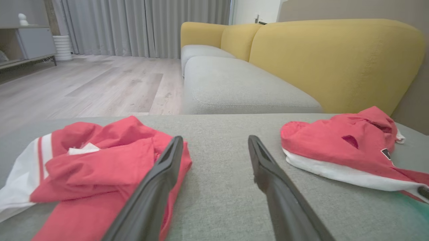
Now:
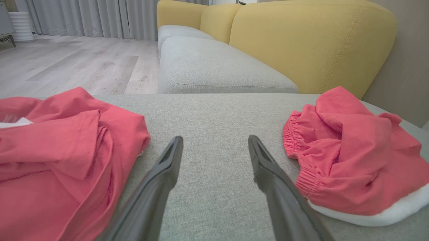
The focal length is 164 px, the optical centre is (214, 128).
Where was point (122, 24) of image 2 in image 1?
[149, 44]
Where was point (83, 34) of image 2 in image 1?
[114, 53]
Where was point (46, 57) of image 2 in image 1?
[82, 74]
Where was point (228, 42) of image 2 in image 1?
[248, 60]
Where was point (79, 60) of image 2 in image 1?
[111, 78]
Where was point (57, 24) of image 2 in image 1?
[92, 45]
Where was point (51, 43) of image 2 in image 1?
[86, 62]
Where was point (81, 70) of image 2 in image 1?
[112, 87]
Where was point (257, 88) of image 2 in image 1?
[280, 107]
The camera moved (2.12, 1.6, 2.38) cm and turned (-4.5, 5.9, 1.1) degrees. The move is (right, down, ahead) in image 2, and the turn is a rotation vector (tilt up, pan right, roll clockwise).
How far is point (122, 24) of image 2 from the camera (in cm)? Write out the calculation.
Same point in image 1: (149, 44)
Lens distortion: small
With the camera's turn undone = (149, 44) rotated by (4.5, -5.9, -1.1) degrees = (123, 24)
Parallax in x = 123 - 122 = 1 px, too small to triangulate
Depth by eye ≈ 281.1 cm
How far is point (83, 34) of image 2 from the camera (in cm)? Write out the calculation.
Same point in image 1: (114, 53)
Lens distortion: too large to triangulate
Depth by eye ≈ 271.7 cm
